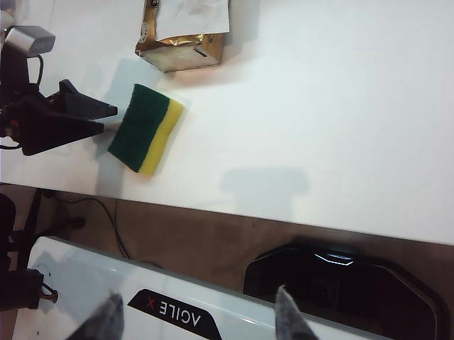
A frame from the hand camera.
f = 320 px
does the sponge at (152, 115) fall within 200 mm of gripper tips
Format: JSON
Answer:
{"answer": false}
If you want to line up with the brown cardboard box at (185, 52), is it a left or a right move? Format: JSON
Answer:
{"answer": "left"}
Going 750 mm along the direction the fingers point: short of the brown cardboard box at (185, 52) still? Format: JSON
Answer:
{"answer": false}
